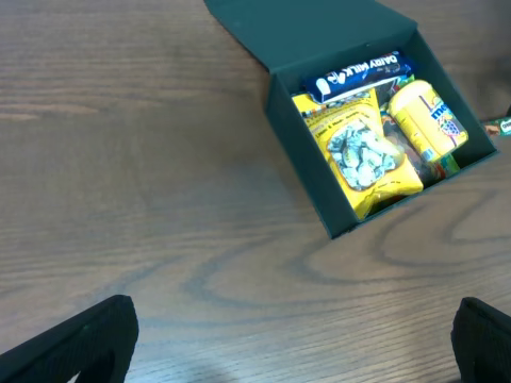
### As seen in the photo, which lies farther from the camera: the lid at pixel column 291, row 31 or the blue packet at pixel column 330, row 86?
The lid is the more distant one.

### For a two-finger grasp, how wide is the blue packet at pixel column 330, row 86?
Best guess: 33 mm.

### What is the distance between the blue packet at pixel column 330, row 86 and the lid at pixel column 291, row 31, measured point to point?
122 mm or so.

